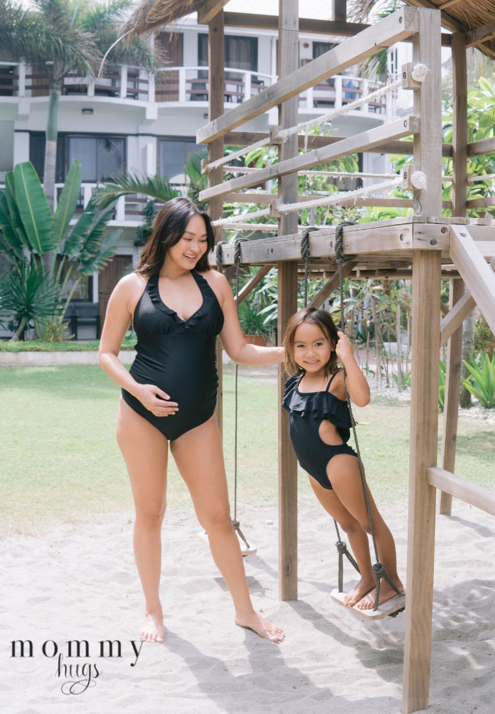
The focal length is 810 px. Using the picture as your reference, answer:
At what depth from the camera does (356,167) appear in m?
10.2

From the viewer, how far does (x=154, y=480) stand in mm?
3652

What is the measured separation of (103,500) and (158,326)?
11.2ft

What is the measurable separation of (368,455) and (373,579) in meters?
4.68

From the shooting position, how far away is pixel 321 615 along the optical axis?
4297 mm

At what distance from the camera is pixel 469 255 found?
9.27 ft

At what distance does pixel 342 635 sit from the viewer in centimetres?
406

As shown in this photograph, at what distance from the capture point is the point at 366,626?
4195 millimetres

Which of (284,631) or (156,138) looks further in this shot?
(156,138)

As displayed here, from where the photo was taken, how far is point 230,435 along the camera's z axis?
30.9 feet

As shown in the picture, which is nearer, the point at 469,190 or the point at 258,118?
the point at 469,190

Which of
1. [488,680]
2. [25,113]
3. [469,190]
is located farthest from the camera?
[25,113]

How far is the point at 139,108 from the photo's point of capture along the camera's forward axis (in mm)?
21516

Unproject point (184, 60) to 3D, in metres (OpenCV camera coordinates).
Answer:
(-1.75, -8.28, 22.70)

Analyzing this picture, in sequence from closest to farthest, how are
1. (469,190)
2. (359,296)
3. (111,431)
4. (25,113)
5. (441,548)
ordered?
(441,548), (469,190), (111,431), (359,296), (25,113)

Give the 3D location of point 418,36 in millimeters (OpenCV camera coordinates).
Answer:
(587, -1107, 2807)

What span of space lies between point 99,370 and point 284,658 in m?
11.3

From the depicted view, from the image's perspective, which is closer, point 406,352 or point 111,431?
point 111,431

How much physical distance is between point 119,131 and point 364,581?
1985 centimetres

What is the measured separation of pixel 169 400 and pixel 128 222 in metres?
17.5

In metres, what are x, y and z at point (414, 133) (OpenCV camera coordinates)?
(0.58, -0.78, 2.83)

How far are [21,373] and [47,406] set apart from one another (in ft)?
10.8

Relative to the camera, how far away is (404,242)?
2.88 m
